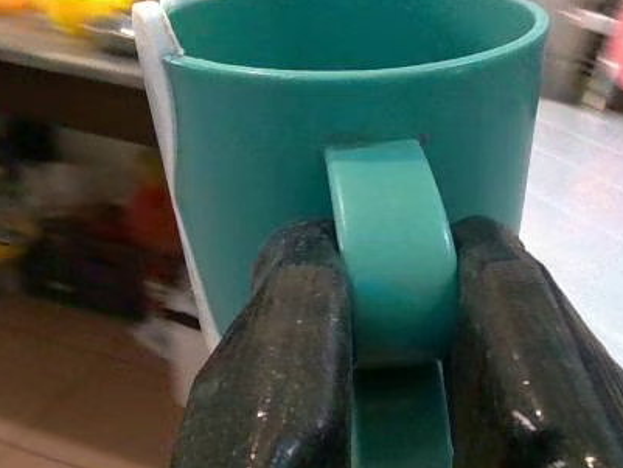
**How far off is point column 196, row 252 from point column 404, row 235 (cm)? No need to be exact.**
about 6 cm

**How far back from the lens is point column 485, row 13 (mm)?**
about 144 mm

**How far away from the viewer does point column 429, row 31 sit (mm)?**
about 156 mm

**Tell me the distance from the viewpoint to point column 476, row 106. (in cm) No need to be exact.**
about 10 cm

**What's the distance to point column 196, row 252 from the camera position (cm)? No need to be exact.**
about 13 cm

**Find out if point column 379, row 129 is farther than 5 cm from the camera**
yes

